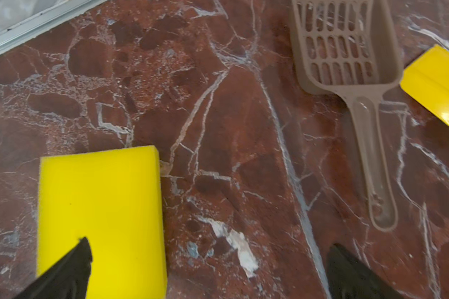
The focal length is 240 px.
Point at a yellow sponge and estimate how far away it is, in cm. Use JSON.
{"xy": [100, 190], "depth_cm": 14.9}
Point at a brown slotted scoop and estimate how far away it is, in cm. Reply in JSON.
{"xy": [348, 62], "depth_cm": 22.2}
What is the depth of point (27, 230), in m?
0.166
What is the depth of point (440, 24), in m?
0.247
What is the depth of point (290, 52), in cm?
21.9
